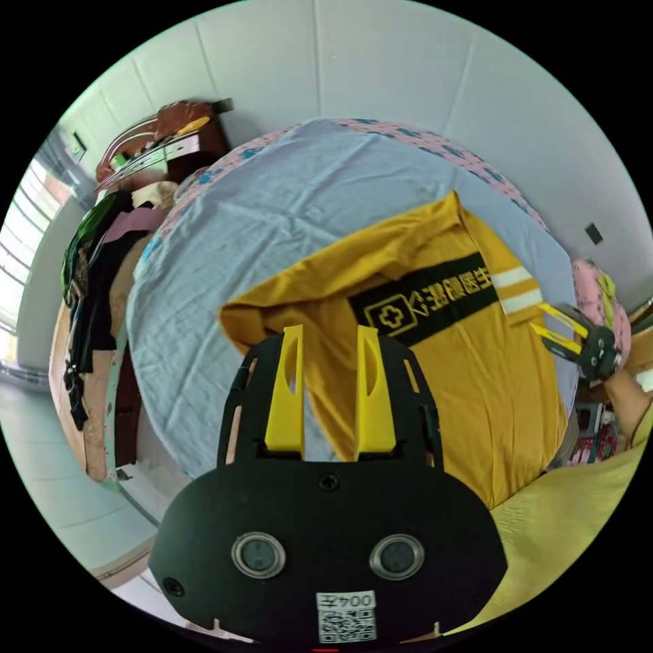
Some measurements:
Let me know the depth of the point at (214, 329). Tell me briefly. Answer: Somewhere near 0.334 meters.
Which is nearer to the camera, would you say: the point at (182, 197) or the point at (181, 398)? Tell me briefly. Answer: The point at (181, 398) is closer.
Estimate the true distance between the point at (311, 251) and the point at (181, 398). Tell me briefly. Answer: Around 0.396 meters, point to point.
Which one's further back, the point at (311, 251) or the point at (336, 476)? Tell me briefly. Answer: The farther one is the point at (311, 251).
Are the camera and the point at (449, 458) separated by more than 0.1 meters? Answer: yes
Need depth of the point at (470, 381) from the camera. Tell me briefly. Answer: Close to 0.295 meters.
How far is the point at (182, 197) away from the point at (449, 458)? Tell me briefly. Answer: 1.029 meters or so.
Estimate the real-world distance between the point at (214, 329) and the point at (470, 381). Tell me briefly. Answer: Approximately 0.497 meters.
